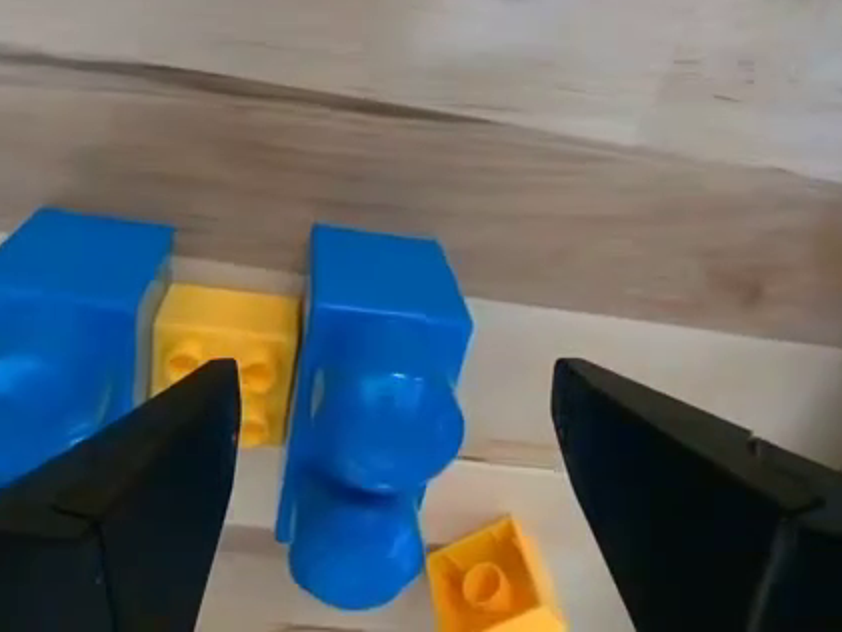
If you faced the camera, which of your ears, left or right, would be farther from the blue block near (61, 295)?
Left

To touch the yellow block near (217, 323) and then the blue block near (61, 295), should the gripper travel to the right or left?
Left

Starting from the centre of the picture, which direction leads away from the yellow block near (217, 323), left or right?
Right

